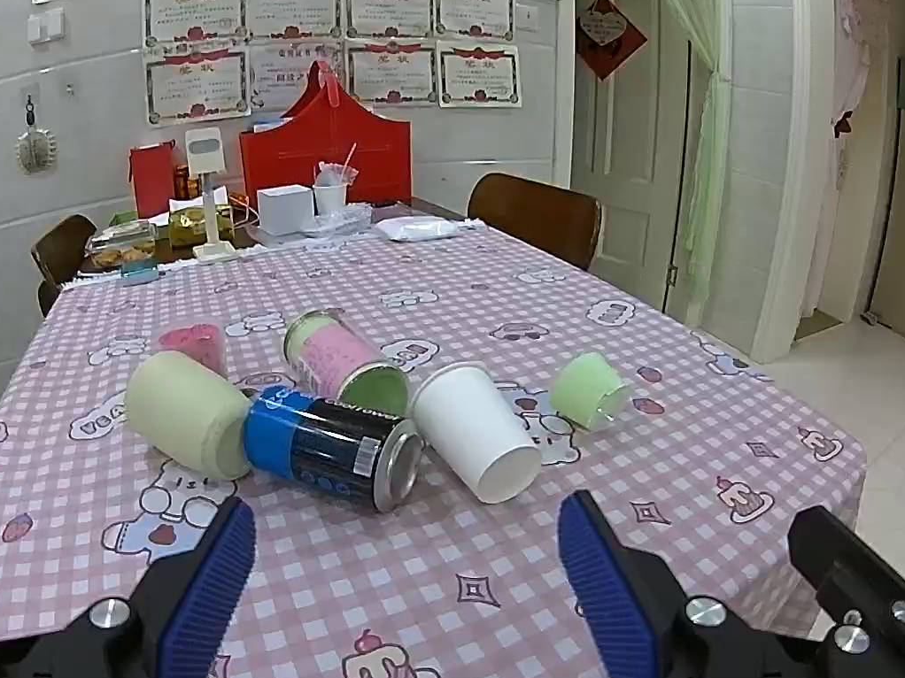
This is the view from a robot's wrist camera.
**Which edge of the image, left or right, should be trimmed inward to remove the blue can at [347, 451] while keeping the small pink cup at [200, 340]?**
Right

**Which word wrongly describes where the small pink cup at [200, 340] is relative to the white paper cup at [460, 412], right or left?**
Right

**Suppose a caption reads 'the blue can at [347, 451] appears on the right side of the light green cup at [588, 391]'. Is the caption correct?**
No

